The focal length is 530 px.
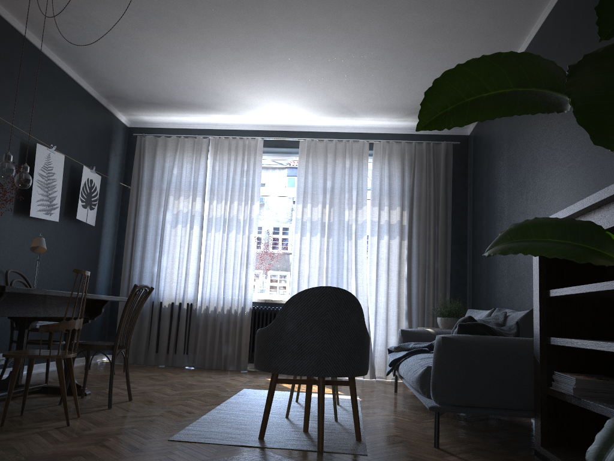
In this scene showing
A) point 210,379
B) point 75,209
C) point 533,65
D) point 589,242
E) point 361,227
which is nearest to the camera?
point 589,242

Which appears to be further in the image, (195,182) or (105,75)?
(195,182)

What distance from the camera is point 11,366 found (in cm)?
465

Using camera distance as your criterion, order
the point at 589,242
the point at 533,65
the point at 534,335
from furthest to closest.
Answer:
the point at 534,335
the point at 533,65
the point at 589,242

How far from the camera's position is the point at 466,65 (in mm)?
933

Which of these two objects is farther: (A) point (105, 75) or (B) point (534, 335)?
(A) point (105, 75)

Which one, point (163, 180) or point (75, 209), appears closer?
point (75, 209)

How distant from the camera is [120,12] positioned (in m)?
4.30

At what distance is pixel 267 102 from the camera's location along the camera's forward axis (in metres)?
5.95

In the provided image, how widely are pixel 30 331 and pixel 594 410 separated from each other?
393 cm

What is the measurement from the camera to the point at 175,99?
19.7ft

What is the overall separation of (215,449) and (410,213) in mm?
4189

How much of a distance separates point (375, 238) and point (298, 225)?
91 centimetres

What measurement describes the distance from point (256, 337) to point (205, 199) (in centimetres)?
379

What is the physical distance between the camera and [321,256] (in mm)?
6178

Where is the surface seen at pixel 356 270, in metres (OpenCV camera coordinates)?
(0.57, 0.36, 6.11)

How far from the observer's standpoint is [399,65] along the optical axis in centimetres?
492

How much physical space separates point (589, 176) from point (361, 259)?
10.6ft

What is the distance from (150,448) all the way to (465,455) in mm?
1555

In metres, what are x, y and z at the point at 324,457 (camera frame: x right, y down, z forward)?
(0.08, 1.03, 2.50)

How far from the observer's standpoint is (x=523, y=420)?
150 inches

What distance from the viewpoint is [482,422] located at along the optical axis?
12.0ft

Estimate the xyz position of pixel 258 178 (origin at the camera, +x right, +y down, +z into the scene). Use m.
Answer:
(-0.59, -0.73, 6.43)
